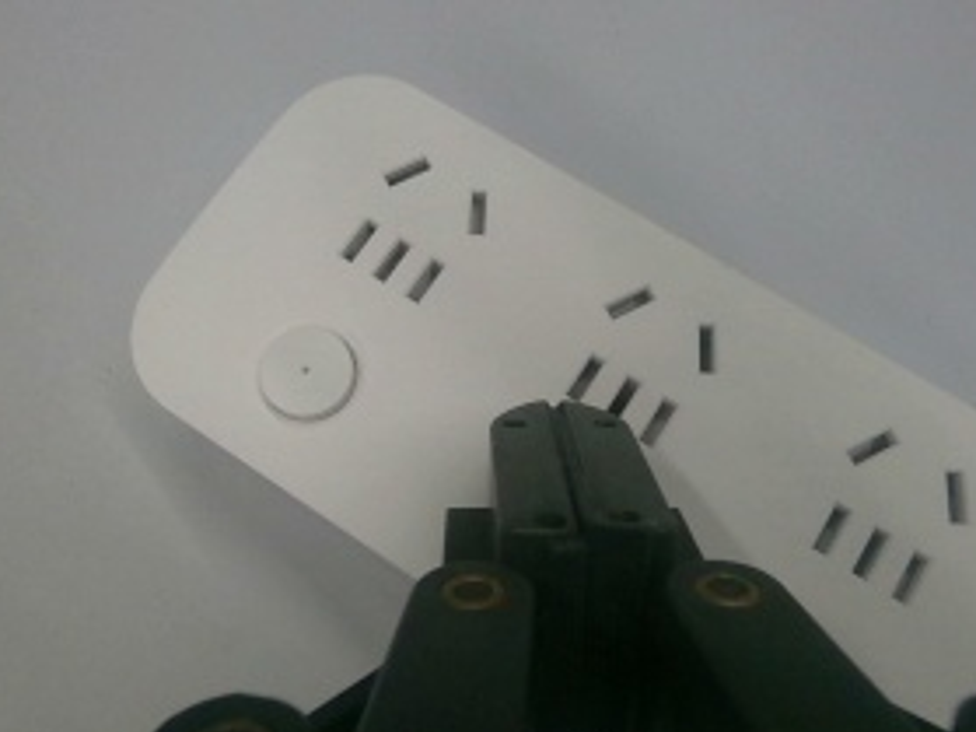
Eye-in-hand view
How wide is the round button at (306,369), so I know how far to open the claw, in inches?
about 0.6 in

